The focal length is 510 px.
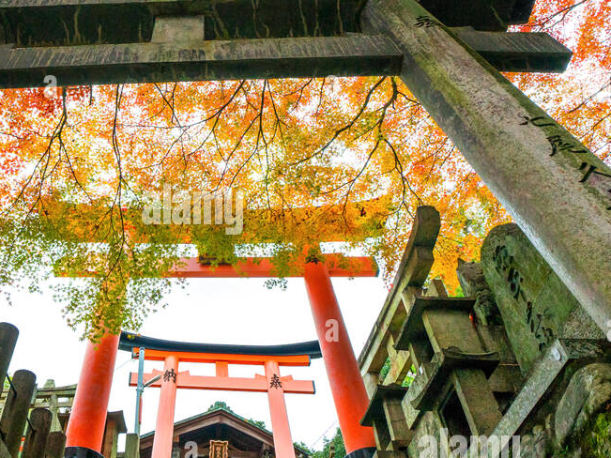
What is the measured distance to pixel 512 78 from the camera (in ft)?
34.9

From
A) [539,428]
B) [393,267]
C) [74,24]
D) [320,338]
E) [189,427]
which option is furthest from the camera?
[189,427]

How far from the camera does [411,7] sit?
15.8 feet

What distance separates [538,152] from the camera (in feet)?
11.0

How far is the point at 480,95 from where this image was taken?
3832 mm

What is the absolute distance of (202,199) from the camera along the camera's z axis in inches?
327

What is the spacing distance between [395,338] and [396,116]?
152 inches

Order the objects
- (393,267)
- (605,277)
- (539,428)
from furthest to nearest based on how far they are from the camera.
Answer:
(393,267), (539,428), (605,277)

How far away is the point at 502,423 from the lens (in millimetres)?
4400

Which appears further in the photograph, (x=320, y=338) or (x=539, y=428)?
(x=320, y=338)

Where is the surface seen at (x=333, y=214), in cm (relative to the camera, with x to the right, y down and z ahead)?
(38, -24, 912)

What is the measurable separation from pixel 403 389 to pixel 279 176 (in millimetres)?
3620

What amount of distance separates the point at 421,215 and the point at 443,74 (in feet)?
8.59

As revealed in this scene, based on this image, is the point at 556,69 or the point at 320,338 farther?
the point at 320,338

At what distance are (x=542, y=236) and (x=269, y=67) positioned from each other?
2469 mm

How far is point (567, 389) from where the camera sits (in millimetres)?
3582

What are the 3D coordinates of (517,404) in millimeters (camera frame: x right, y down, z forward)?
(1504, 1318, 4177)

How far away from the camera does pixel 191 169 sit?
8.16 metres

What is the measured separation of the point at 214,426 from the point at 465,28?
19815 mm

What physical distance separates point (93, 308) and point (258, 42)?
470 cm

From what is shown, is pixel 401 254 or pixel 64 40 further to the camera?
pixel 401 254

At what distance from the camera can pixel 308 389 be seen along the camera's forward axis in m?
20.1

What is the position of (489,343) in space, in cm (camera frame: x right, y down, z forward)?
(177, 118, 565)
